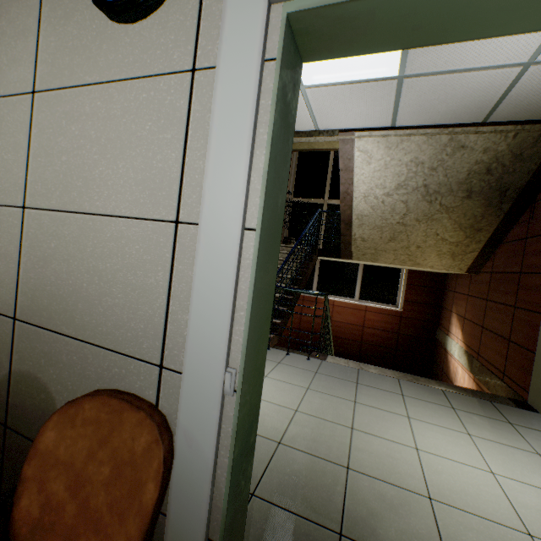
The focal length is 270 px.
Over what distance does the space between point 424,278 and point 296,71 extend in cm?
830

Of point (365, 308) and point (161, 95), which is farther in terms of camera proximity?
point (365, 308)

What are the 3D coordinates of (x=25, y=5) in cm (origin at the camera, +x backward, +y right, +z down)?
(-117, -106, -114)

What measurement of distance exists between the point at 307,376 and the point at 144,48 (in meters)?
3.25

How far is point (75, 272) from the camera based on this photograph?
1061mm

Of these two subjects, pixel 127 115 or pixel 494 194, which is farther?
pixel 494 194

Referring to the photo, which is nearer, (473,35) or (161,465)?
(161,465)

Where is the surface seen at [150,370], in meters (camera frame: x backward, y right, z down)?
(-0.93, -0.41, 0.35)

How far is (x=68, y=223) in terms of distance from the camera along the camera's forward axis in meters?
1.08

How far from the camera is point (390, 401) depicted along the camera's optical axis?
2.92m

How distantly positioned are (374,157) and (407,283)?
17.0ft

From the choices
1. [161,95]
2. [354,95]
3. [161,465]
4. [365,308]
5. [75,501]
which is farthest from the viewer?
[365,308]

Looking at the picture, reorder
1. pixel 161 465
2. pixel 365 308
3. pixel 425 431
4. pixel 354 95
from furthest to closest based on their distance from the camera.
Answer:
pixel 365 308 > pixel 354 95 > pixel 425 431 > pixel 161 465

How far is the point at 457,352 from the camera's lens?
19.2 feet

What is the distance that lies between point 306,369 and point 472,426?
5.70ft

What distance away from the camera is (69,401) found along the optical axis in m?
0.81

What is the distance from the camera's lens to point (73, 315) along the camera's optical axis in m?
1.06

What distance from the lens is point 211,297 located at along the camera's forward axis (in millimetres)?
824

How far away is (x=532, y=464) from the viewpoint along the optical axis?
2148mm

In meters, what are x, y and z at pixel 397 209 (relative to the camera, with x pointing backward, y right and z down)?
(-4.68, 2.20, -1.06)

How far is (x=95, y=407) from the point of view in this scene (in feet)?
2.58

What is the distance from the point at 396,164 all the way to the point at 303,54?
143 inches

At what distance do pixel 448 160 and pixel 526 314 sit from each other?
2329 millimetres
